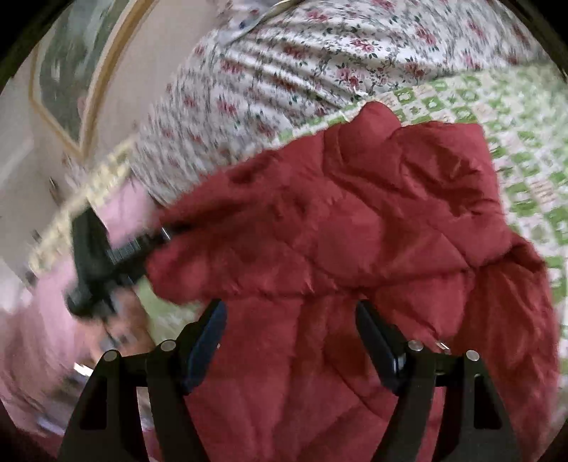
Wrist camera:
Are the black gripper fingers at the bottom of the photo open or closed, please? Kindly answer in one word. Open
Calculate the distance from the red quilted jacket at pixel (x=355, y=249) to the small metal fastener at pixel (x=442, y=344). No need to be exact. Roughly 5 inches in a straight line.
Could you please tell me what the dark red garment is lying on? Green-and-white leaf-patterned fabric
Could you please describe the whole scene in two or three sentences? A dark red padded garment is spread out on a surface covered with green-and-white leaf-patterned fabric, with a floral-patterned cloth behind it. Black gripper fingers reach in from the bottom edge. At the left, a blurry hand is near another black device, and part of a framed item shows on the wall.
